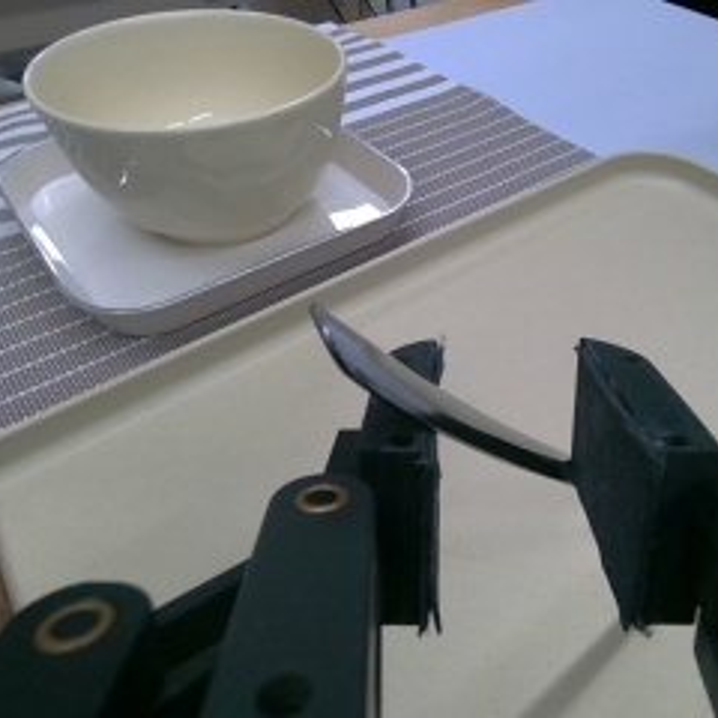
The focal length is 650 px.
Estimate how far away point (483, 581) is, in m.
0.18
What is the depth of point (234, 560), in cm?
17.8
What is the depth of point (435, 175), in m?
0.33
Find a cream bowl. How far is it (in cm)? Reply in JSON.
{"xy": [186, 100], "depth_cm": 30.1}
